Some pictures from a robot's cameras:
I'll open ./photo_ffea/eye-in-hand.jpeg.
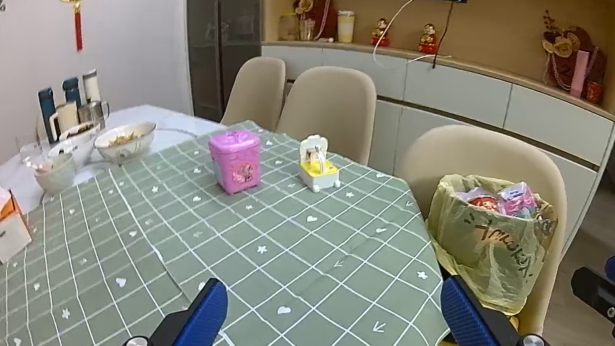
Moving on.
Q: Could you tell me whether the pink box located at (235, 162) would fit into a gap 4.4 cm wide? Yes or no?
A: No.
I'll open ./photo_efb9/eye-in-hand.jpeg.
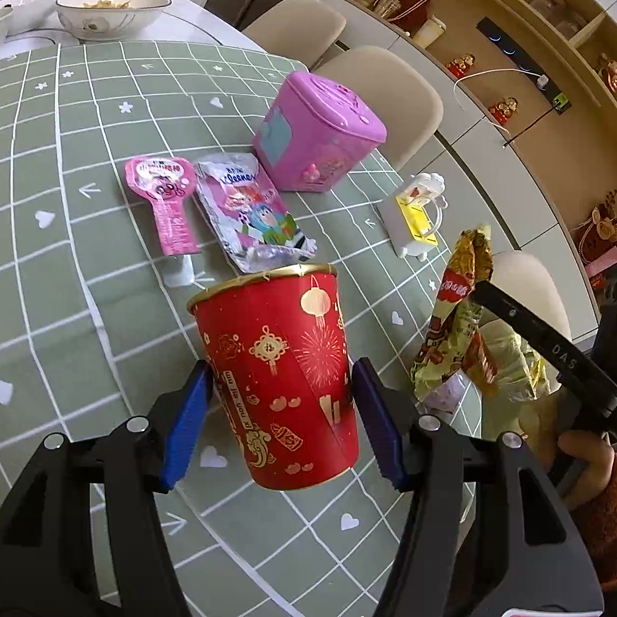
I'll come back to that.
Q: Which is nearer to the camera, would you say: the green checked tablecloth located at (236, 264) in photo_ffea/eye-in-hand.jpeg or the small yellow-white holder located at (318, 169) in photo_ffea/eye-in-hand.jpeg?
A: green checked tablecloth
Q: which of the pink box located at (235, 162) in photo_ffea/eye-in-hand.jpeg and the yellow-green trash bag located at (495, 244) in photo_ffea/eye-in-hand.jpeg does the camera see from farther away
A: pink box
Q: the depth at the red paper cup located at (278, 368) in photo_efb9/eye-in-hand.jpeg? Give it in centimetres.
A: 9.8
